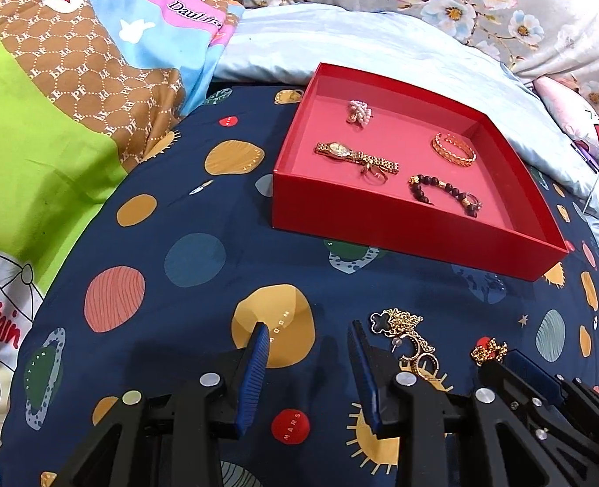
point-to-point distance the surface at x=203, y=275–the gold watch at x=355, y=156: 166 mm
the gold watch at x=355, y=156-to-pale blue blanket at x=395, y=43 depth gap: 290 mm
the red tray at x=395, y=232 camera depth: 162 mm
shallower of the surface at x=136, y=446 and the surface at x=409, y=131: the surface at x=136, y=446
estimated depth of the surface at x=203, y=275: 156 mm
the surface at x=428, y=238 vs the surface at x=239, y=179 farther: the surface at x=239, y=179
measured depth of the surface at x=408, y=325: 150 mm
